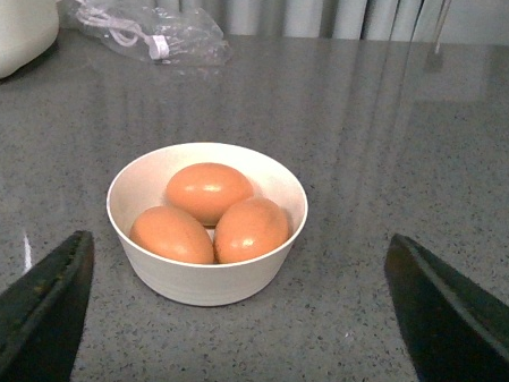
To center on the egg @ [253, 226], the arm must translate right.
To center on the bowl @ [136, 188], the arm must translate left.
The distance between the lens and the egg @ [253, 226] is 9.8in.
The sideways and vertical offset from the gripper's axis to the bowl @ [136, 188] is 1.9in left and 4.0in down.
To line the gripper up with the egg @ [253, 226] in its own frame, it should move 0.9in right and 3.6in down.
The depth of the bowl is 11.5in.
